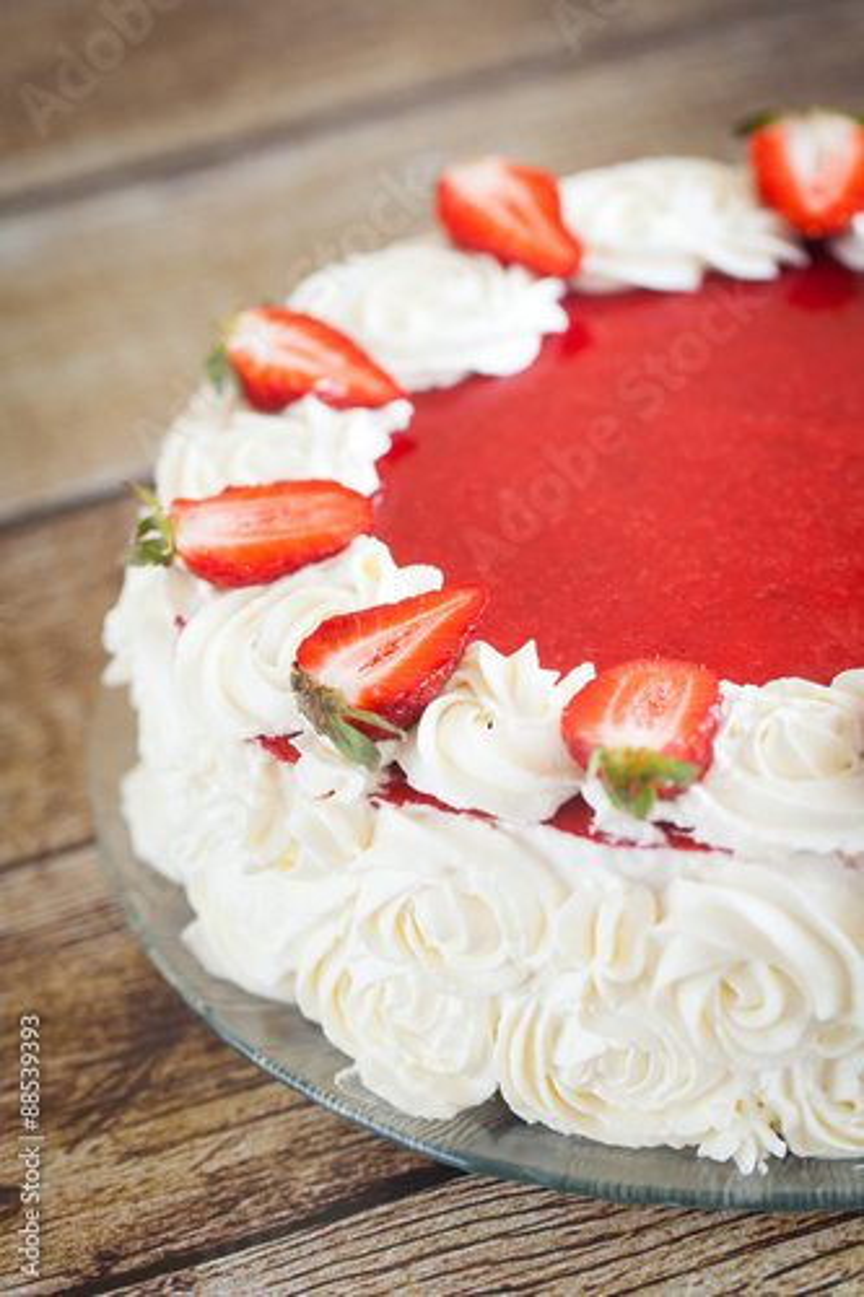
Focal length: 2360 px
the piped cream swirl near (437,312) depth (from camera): 49.4 cm
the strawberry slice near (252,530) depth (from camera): 43.1 cm
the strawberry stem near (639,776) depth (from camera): 36.8 cm
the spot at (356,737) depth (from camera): 38.4 cm
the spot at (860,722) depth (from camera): 38.4 cm
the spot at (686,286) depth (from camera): 51.2 cm
